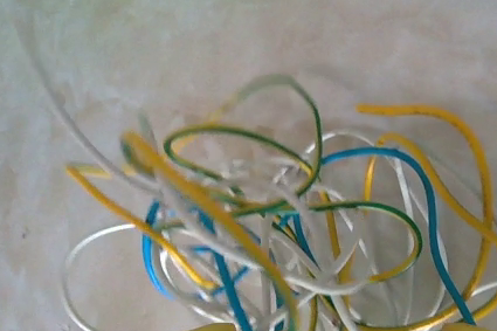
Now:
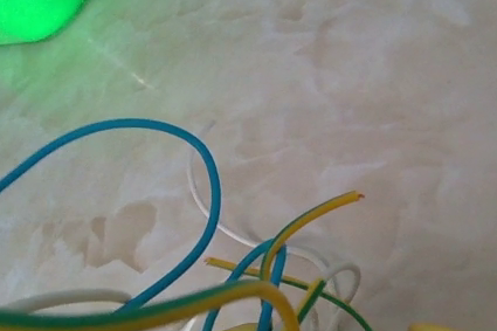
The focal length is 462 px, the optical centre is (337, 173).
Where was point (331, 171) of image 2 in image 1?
out of view
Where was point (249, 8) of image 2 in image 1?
out of view
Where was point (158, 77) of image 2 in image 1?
out of view
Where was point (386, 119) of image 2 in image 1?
out of view
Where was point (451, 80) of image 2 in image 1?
out of view
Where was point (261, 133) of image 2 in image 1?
out of view
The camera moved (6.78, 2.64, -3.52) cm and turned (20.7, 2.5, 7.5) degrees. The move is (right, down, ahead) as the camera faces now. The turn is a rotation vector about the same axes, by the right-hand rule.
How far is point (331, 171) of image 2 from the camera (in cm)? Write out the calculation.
Same point in image 1: out of view, so can't triangulate
Depth by eye ≈ 13.8 cm
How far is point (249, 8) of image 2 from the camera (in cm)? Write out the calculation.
Same point in image 1: out of view, so can't triangulate
Depth by eye ≈ 20.0 cm
